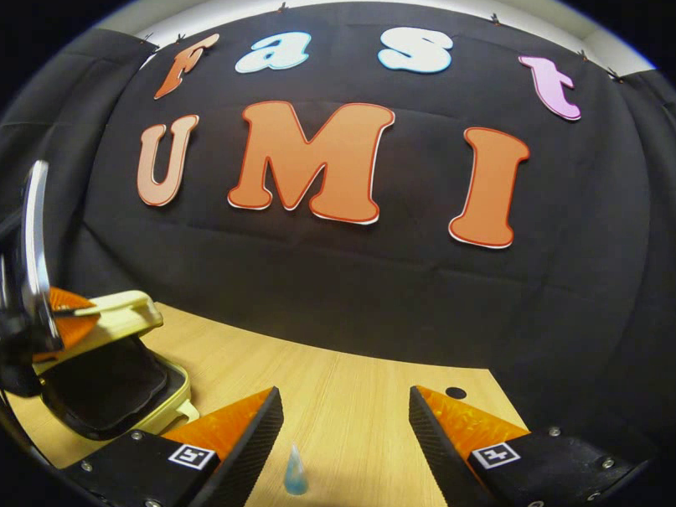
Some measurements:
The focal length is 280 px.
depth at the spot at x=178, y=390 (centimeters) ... 32.1
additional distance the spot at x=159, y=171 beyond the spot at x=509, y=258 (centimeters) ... 13.4
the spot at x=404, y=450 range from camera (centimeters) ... 31.8
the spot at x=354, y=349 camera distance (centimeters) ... 63.3
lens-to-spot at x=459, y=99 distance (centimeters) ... 45.4
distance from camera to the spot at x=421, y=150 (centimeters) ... 49.1
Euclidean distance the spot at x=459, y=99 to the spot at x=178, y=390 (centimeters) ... 82.7
